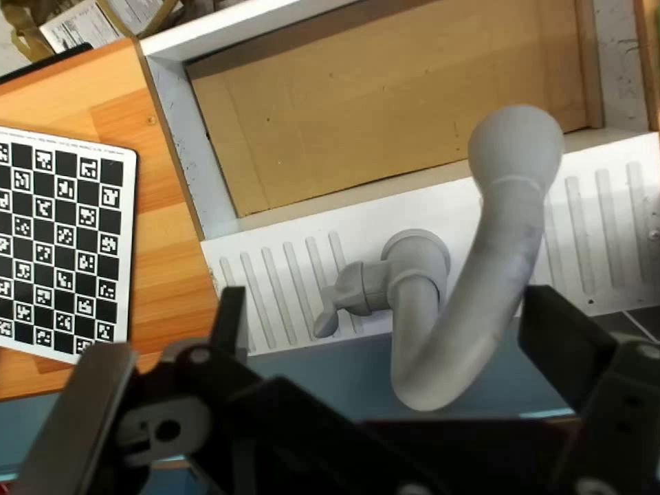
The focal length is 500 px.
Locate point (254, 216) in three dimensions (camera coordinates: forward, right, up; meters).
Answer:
(0.496, -0.075, 0.031)

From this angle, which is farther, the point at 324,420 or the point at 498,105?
the point at 498,105

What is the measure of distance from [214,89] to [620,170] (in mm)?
341

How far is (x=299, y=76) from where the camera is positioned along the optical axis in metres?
0.46

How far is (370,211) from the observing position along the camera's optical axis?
38.6 cm

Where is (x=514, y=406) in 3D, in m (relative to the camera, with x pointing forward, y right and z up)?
(0.279, 0.099, -0.086)

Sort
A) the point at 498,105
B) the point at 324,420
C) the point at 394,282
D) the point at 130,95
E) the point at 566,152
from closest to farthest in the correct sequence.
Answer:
the point at 324,420 < the point at 394,282 < the point at 566,152 < the point at 130,95 < the point at 498,105

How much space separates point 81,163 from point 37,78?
7.5 centimetres

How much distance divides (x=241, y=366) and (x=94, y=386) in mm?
30

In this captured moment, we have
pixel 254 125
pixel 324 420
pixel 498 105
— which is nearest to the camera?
pixel 324 420

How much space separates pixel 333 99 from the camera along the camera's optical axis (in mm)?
459

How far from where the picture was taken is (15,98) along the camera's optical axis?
40.3cm

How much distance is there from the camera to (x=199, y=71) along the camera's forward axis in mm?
465

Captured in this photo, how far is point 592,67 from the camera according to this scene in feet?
1.36

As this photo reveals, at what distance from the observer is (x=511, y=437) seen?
0.09 meters

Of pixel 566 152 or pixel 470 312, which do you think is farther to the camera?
pixel 566 152

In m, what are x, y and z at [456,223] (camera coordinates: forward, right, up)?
(0.375, 0.092, 0.018)

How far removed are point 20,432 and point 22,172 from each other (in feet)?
0.71

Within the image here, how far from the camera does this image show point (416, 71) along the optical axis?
0.44m

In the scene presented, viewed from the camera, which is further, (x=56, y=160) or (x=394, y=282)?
(x=56, y=160)

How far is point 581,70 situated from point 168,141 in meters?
0.34

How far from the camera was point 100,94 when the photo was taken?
39.3cm

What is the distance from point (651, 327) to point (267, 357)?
0.920 ft
